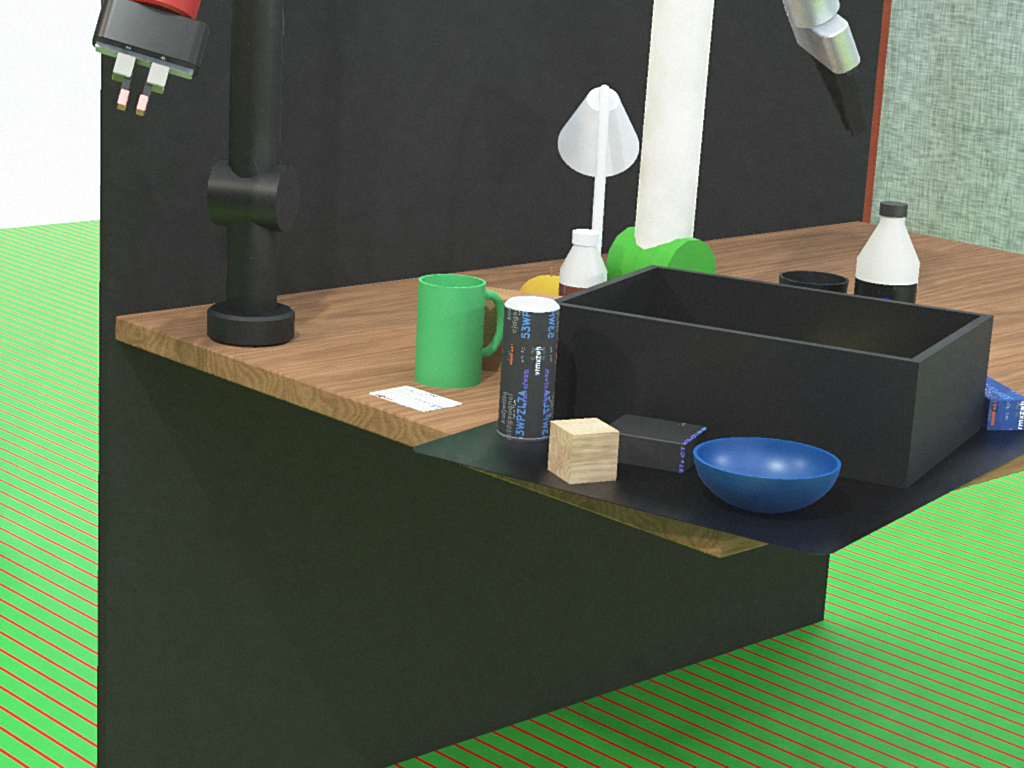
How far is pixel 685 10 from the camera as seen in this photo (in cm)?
224.2

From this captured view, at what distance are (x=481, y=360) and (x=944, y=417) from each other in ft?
1.637

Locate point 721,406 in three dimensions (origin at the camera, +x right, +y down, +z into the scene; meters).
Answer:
(0.200, 0.022, 1.976)

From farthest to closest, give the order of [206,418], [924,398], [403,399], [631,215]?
[631,215] > [206,418] > [403,399] > [924,398]

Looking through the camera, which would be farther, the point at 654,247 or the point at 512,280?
the point at 512,280

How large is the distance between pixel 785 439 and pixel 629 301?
316 mm

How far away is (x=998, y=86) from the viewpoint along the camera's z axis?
17.021ft

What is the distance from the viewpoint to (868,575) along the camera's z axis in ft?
12.481

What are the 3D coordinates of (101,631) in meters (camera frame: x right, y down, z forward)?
(-0.500, 0.302, 2.517)

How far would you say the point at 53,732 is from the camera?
2947mm

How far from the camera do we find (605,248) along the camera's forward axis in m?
2.976

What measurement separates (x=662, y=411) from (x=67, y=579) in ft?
5.982

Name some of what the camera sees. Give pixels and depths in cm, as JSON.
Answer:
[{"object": "card", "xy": [415, 398], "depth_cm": 212.5}, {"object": "box", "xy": [658, 443], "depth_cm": 191.5}]

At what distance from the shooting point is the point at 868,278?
7.294 ft

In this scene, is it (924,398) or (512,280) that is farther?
(512,280)

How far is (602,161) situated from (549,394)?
2.092 feet

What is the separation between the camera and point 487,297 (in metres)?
2.209

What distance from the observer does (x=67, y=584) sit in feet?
11.584
